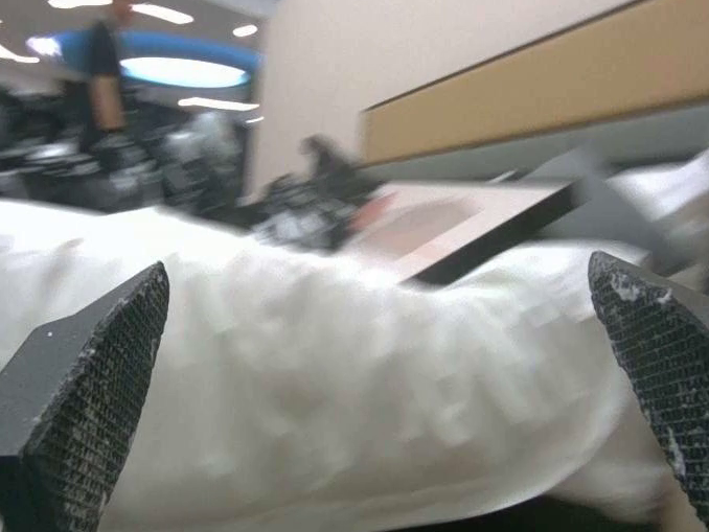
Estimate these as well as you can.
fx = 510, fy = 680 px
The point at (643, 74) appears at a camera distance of 131.6 cm.
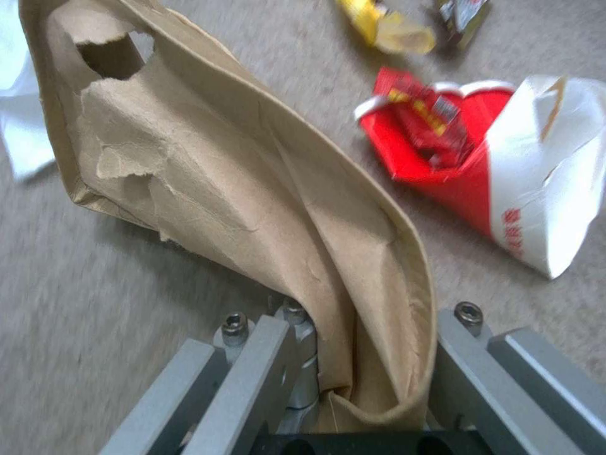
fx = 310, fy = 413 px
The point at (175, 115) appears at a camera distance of 11.0 cm.
